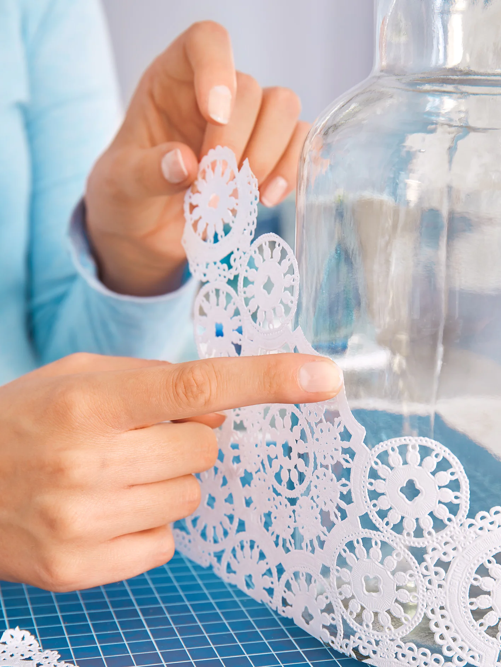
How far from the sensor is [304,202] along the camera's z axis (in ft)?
1.05

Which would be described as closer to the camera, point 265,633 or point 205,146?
point 265,633

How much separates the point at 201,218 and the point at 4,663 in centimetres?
25

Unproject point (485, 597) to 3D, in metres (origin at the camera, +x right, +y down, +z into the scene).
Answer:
(0.09, 0.10, 0.25)

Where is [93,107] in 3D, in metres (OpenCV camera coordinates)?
(-0.20, -0.29, 0.81)

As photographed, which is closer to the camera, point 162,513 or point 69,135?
point 162,513

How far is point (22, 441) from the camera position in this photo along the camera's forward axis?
1.09 ft

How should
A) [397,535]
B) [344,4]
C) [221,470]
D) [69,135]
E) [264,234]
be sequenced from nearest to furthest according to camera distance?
[397,535], [264,234], [221,470], [69,135], [344,4]

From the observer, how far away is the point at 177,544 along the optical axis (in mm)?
426

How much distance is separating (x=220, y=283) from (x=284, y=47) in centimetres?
95

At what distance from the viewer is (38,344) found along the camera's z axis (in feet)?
2.77

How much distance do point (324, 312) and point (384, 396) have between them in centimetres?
5

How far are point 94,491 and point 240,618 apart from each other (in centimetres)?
11

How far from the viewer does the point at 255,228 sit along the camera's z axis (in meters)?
0.33

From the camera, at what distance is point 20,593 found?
1.23ft

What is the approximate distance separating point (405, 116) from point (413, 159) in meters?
0.02

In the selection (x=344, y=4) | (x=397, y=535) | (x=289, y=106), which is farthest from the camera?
(x=344, y=4)

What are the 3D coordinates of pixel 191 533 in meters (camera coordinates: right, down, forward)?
(-0.04, 0.13, 0.41)

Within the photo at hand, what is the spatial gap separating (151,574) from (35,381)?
0.47 feet

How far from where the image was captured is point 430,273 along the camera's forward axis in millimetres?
263

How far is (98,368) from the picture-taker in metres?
0.40

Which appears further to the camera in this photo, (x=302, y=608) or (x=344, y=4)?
(x=344, y=4)

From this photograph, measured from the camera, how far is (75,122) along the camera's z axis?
0.80 metres
